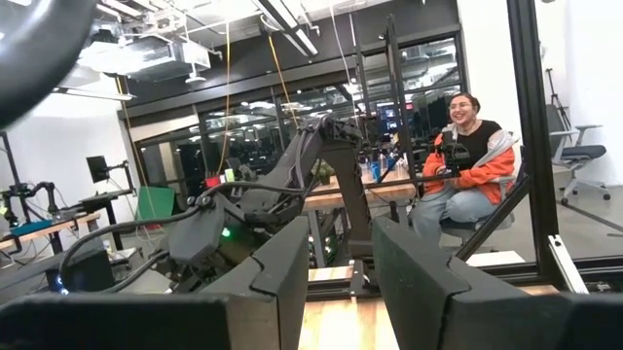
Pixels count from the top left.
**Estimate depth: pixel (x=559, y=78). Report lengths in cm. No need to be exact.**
368 centimeters

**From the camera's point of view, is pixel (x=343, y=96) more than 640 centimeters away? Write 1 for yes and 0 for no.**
0

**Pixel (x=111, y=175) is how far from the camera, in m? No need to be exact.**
4.01 meters

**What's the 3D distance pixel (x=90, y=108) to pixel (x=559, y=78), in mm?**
6327 millimeters

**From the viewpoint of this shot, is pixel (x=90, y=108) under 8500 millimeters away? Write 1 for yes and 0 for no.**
1

